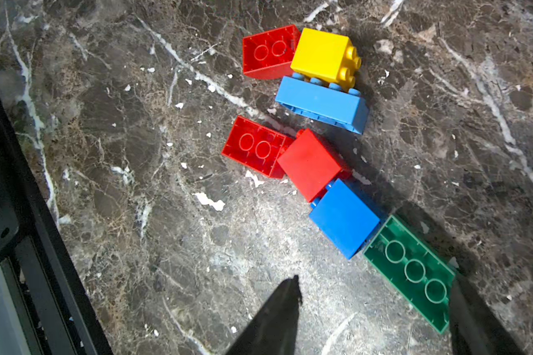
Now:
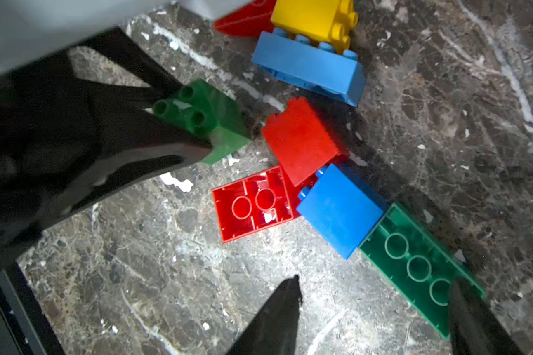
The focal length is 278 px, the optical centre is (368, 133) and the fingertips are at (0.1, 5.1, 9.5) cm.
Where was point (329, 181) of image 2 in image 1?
[336, 193]
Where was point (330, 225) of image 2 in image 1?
[335, 231]
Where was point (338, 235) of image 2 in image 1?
[342, 240]
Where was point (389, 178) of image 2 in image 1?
[390, 195]
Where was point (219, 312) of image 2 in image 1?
[245, 317]
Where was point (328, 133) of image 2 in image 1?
[331, 154]
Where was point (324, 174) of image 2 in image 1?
[331, 187]
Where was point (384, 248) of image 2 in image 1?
[384, 254]
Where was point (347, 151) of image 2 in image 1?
[351, 170]
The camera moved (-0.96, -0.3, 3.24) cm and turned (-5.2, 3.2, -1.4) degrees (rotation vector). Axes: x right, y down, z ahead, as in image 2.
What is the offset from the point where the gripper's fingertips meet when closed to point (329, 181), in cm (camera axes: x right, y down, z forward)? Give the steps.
Same point in image 1: (336, 193)
Lens distortion: small, but non-square pixels can throw off triangulation
Estimated depth ≈ 15.4 cm
Right of the camera ≈ -2.1 cm
Down from the camera ≈ 2.5 cm
From the fingertips = (right, down, depth) − fingertips = (-2.1, 2.5, 15.4) − (0.1, 5.1, 9.5) = (-2.2, -2.6, 5.9) cm
Would closing now pinch that exact spot? no
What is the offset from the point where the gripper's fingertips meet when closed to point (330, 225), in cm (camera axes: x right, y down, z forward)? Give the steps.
Same point in image 1: (335, 231)
Lens distortion: small, but non-square pixels can throw off triangulation
Estimated depth ≈ 15.1 cm
Right of the camera ≈ -2.1 cm
Down from the camera ≈ 4.7 cm
From the fingertips = (right, down, depth) − fingertips = (-2.1, 4.7, 15.1) − (0.1, 5.1, 9.5) = (-2.2, -0.4, 5.6) cm
Would closing now pinch that exact spot? no
